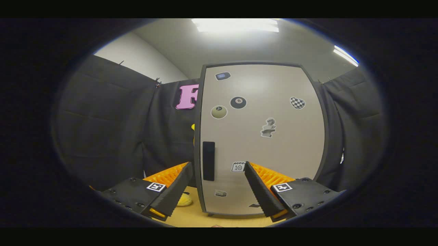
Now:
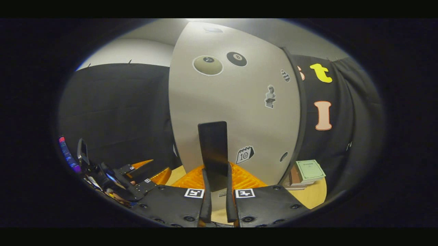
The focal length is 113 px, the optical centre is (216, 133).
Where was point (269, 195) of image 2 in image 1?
on the gripper
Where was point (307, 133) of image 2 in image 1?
hidden
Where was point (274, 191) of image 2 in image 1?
on the gripper
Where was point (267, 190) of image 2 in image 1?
on the gripper
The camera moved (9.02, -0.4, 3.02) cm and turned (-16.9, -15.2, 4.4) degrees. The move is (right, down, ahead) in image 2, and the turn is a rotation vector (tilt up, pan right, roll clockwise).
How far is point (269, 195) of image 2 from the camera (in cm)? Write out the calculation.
In image 1: it moves with the camera, so can't triangulate
Depth by eye ≈ 6.5 cm
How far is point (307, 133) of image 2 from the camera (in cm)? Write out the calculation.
In image 1: hidden, so can't triangulate
Depth by eye ≈ 69.5 cm
